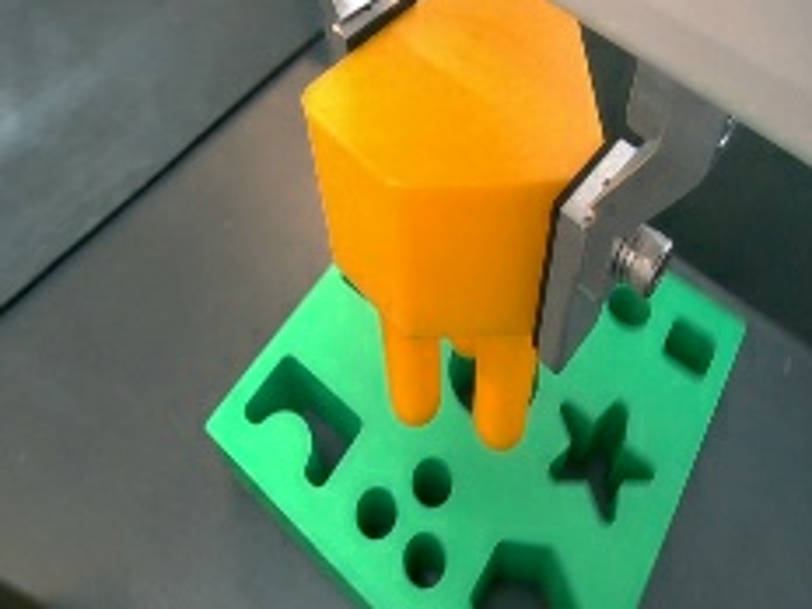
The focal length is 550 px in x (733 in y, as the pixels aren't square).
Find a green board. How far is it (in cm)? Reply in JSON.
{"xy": [456, 544], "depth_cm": 27.6}
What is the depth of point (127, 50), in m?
0.442
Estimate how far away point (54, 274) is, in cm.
41.6
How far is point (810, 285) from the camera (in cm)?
35.1
